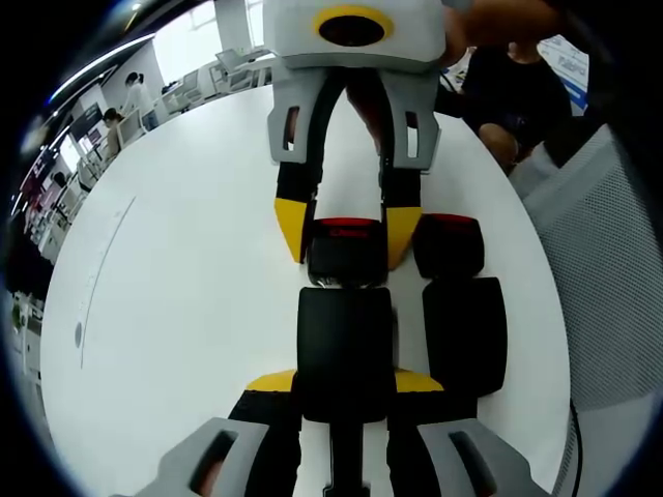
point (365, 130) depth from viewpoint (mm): 248
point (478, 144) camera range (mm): 246
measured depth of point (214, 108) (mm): 350
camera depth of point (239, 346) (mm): 134
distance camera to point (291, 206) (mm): 133
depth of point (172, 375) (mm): 119
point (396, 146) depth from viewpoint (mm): 111
